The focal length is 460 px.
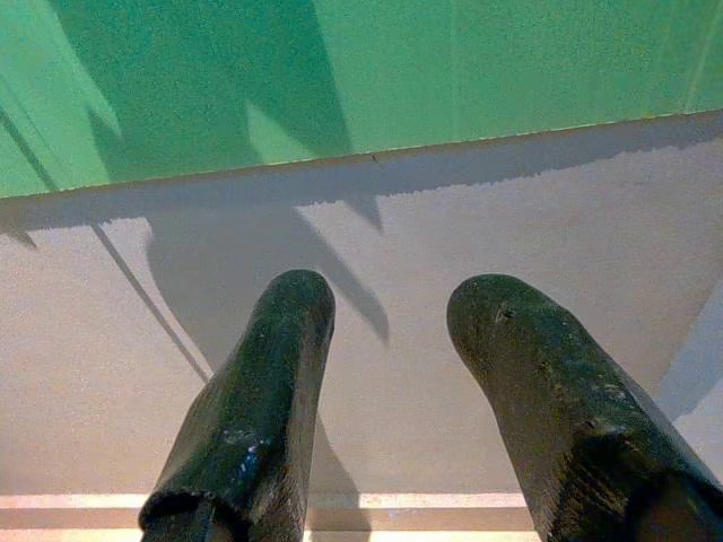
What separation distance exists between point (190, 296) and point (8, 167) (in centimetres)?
14.4

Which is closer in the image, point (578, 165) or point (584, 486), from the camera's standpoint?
point (584, 486)

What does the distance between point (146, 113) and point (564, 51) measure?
214 mm

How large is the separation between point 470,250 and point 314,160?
12.2 centimetres

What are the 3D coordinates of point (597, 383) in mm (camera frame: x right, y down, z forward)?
(32, 16, 62)

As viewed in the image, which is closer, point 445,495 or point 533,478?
point 533,478

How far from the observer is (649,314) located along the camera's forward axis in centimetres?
34.8

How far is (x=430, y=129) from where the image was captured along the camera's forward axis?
24.2cm

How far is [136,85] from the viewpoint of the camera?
0.765 ft

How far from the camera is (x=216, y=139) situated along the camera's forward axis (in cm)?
25.2

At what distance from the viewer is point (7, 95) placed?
240 mm

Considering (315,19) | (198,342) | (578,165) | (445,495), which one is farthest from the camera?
(445,495)

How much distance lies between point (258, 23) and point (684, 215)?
0.894 feet

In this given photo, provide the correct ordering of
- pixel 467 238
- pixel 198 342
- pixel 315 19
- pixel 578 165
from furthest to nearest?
pixel 198 342, pixel 467 238, pixel 578 165, pixel 315 19

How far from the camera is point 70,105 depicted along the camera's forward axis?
24.2cm

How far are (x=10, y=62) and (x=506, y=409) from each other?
0.281m

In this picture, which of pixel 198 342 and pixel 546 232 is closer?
pixel 546 232

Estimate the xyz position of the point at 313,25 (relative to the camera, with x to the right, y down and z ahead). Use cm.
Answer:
(-2.2, -11.2, 21.1)

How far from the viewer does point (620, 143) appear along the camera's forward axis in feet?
0.821

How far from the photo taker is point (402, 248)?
31.4 centimetres

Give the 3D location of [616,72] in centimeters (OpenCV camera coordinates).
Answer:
(12.3, -9.3, 21.9)

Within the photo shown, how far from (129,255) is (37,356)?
196 millimetres

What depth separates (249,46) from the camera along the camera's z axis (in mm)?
218
